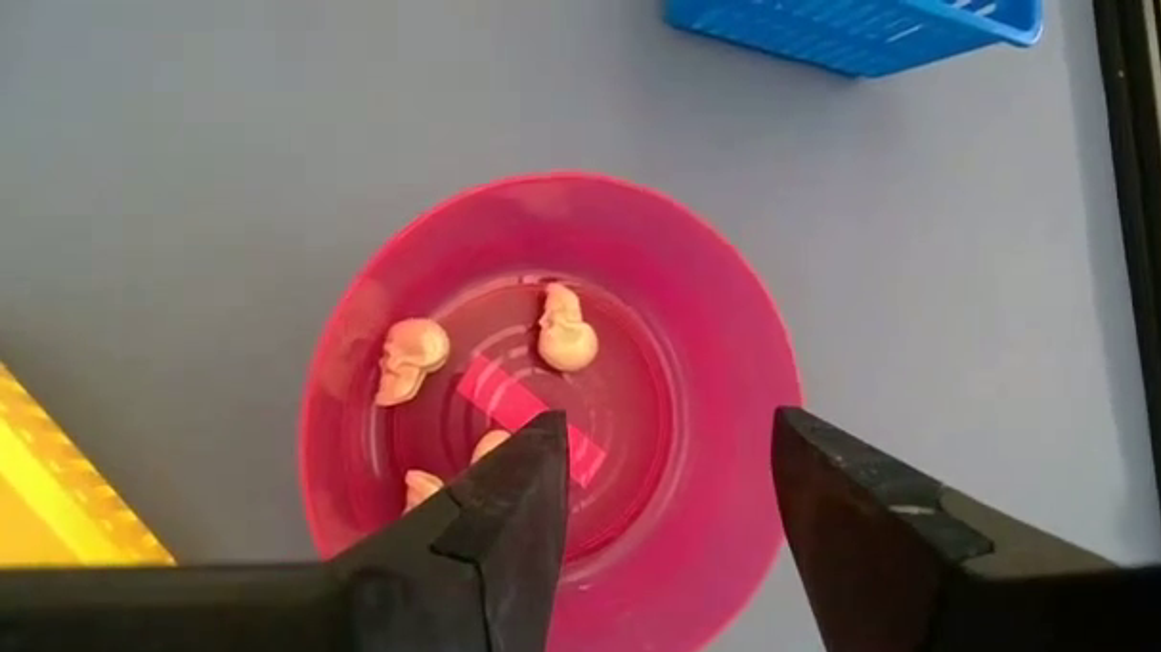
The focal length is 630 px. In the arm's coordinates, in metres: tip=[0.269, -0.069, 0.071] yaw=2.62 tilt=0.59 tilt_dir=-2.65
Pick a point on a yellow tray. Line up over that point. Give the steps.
Yellow tray: pixel (69, 524)
Where the gripper would land: (561, 440)
Gap right in the image ≈ -0.093 m
Gap up in the image ≈ -0.012 m
Image right, in the arm's axes = (cos(yaw), sin(yaw)) = (cos(2.62), sin(2.62)) = (-0.867, 0.498)
Image up, in the arm's axes = (-sin(yaw), cos(yaw)) = (-0.498, -0.867)
Move = gap right · image right + gap up · image up = -0.093 · (-0.867, 0.498) + (-0.012) · (-0.498, -0.867) = (0.087, -0.036) m
Goal = tip + move = (0.269, -0.069) + (0.087, -0.036) = (0.356, -0.105) m
Length of the move = √(0.087² + (-0.036)²) = 0.094 m
Lined up to begin with (within 0.02 m)? 0.094 ≥ 0.02, so no
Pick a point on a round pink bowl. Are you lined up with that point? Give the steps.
Round pink bowl: pixel (674, 542)
Where the gripper would land: (561, 440)
Gap right in the image ≈ 0.032 m
Gap up in the image ≈ -0.029 m
Image right, in the arm's axes = (cos(yaw), sin(yaw)) = (cos(2.62), sin(2.62)) = (-0.867, 0.498)
Image up, in the arm's axes = (-sin(yaw), cos(yaw)) = (-0.498, -0.867)
Move = gap right · image right + gap up · image up = 0.032 · (-0.867, 0.498) + (-0.029) · (-0.498, -0.867) = (-0.013, 0.041) m
Goal = tip + move = (0.269, -0.069) + (-0.013, 0.041) = (0.256, -0.028) m
Length of the move = √((-0.013)² + 0.041²) = 0.043 m
Lined up (within 0.02 m)? 0.043 ≥ 0.02, so no
